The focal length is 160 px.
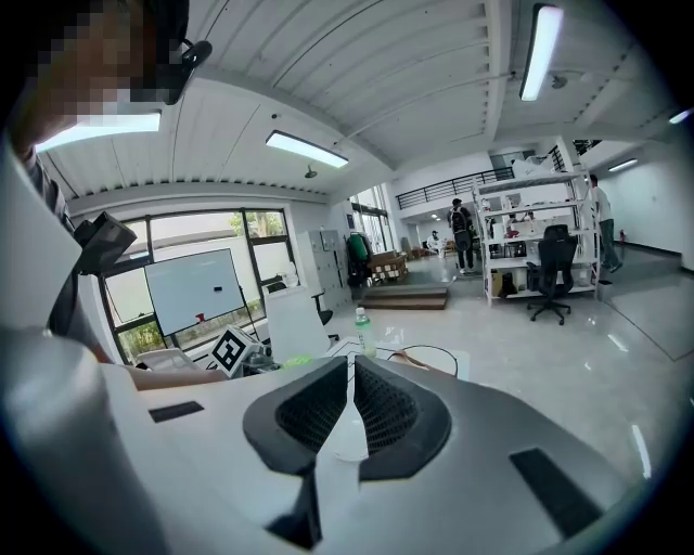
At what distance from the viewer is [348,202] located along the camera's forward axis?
16.166ft

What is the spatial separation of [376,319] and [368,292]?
106.5 cm

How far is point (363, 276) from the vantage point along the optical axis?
423.1 cm

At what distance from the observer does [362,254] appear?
4.291m

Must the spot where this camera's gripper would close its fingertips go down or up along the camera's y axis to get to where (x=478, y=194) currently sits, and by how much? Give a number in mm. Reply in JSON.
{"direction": "up", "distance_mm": 1220}

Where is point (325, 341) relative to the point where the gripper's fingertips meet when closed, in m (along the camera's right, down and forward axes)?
(-0.050, 0.116, 0.297)

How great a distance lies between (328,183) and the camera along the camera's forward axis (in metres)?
3.329

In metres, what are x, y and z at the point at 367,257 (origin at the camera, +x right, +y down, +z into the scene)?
(0.518, -0.517, 4.379)

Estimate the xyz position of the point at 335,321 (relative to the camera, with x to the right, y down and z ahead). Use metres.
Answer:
(-0.230, 0.843, 3.004)

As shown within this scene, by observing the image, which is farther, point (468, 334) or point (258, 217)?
point (258, 217)

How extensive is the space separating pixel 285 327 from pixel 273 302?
0.220 ft

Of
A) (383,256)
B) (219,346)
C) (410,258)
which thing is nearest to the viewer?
(219,346)

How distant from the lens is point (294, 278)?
112.00 inches

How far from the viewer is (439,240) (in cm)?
577.5

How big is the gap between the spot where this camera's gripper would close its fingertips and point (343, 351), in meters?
0.688

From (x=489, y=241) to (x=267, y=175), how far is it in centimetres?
364.3

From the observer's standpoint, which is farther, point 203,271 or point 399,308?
point 399,308

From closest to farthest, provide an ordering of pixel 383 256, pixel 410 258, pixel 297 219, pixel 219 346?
pixel 219 346 → pixel 297 219 → pixel 383 256 → pixel 410 258

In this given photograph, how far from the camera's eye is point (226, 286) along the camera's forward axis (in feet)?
6.362

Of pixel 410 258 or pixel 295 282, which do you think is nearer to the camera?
pixel 295 282

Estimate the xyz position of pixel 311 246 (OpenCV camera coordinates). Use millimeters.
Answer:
(-695, -577, 3077)

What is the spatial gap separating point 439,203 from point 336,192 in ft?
15.577

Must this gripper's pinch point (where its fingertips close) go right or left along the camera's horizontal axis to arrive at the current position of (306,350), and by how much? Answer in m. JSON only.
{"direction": "left", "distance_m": 0.096}

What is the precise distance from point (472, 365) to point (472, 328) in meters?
0.670

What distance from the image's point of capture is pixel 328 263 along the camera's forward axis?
11.167ft

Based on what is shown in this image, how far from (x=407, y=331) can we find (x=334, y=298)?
173.5 centimetres

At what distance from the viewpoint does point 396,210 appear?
20.148ft
